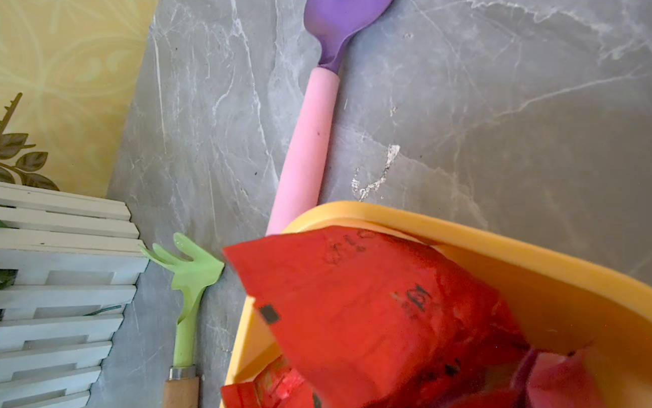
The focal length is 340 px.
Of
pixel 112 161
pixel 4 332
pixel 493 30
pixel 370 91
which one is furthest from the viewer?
pixel 112 161

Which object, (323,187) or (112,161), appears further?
(112,161)

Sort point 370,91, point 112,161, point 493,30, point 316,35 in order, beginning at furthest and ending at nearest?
point 112,161 > point 316,35 > point 370,91 > point 493,30

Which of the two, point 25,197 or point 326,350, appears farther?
point 25,197

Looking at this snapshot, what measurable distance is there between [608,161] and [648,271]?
0.136ft

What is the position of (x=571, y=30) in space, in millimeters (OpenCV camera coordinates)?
(105, -69, 135)

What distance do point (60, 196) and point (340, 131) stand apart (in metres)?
0.30

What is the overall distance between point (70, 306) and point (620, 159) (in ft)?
1.41

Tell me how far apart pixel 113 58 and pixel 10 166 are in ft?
0.53

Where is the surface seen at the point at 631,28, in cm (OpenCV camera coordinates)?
(12.0, -6.5, 12.0)

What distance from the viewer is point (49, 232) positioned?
33.0 cm

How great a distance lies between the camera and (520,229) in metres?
0.13

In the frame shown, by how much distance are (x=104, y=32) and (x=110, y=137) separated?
11.4 centimetres

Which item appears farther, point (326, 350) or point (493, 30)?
point (493, 30)

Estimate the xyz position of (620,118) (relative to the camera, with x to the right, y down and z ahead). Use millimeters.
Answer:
(114, -32, 116)

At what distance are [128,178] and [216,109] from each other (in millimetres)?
170

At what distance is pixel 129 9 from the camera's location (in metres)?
0.48

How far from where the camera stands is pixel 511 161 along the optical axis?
0.466 ft

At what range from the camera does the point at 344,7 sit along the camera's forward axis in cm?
22.4

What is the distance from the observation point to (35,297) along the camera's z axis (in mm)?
326

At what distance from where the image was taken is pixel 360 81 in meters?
0.21

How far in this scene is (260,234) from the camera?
0.831 feet

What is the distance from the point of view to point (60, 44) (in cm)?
45.7
